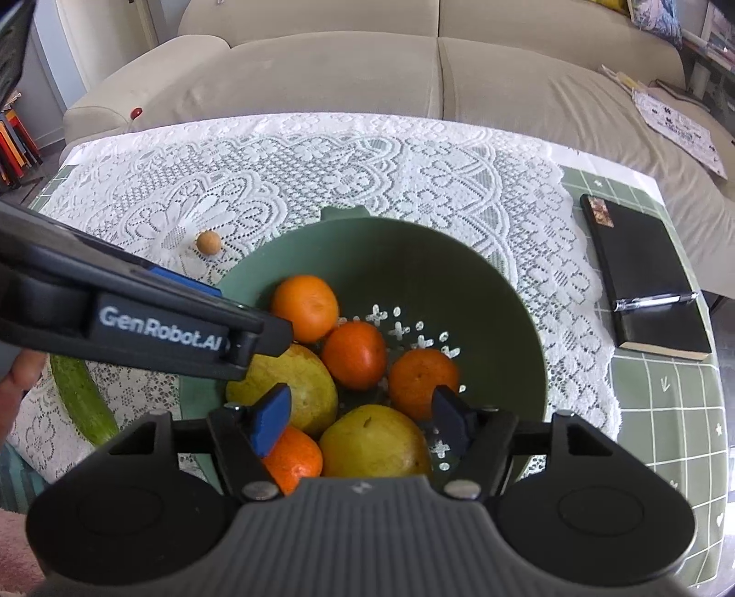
The distance between the lens and point (x=442, y=54) is 67.4 centimetres.
The distance of point (x=567, y=362) from point (x=442, y=54) is about 80.8 centimetres.
The camera is separated from point (x=513, y=223) by 33.1 centimetres.
As the crow flies, point (x=152, y=140) to point (x=104, y=98) is 42.8 centimetres.
The camera is separated from point (x=567, y=362) by 24.6 centimetres.
For point (x=347, y=141) versus point (x=381, y=90), the deeper object is point (x=381, y=90).
From the viewpoint of this photo, point (x=104, y=98) is 60.4 centimetres away.
Point (x=152, y=140) lies at roughly 49.2 centimetres from the camera.
